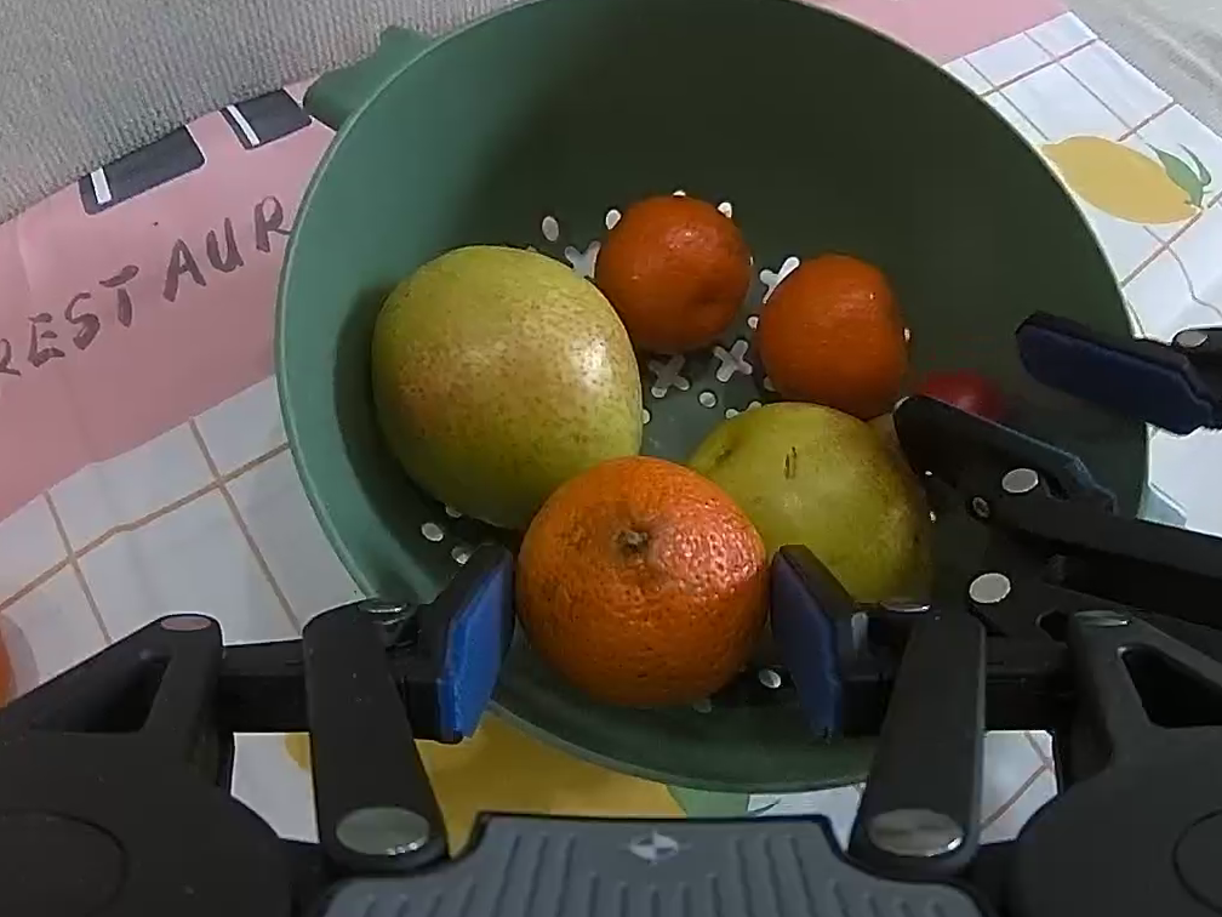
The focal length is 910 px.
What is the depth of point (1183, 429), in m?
0.170
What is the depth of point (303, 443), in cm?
15.5
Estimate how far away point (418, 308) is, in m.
0.196
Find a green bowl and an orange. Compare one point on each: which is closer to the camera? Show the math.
Green bowl: at (563, 109), depth ≈ 24.1 cm
Orange: at (644, 574), depth ≈ 13.2 cm
Compare the depths: 13.2 < 24.1
Closer to the camera: orange
